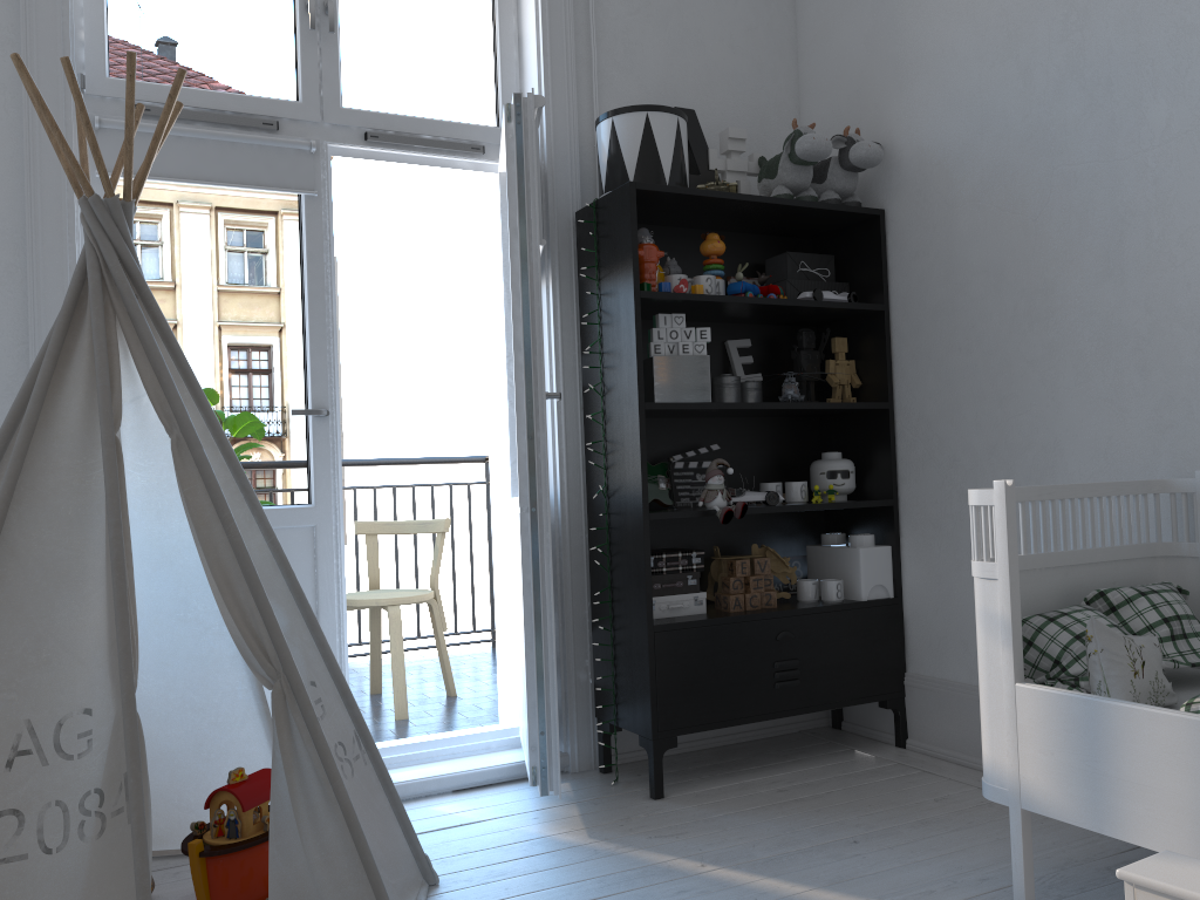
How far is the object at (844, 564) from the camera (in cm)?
330.8
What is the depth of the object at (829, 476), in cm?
331.0
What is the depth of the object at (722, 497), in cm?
292.7
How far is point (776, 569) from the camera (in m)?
3.18
